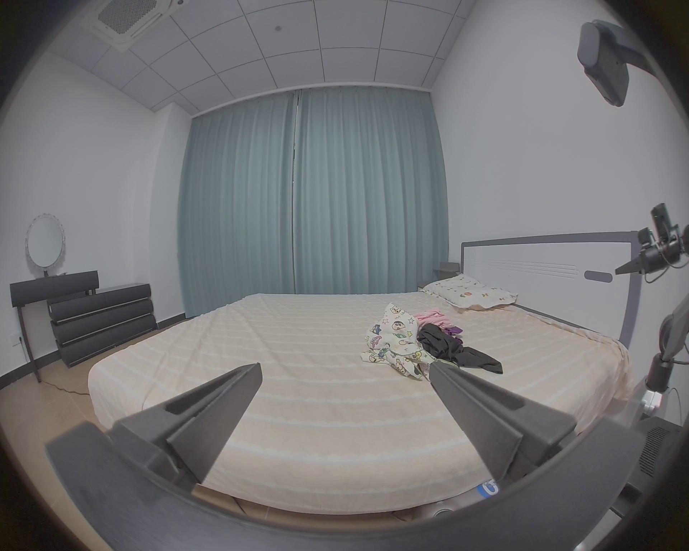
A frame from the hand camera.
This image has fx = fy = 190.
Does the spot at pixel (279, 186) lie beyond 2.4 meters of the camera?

no

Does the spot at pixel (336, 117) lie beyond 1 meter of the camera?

yes

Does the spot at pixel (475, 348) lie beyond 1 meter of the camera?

no

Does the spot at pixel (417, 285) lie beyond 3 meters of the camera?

no

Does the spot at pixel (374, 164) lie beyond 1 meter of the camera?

yes

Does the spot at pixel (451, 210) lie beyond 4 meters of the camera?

no

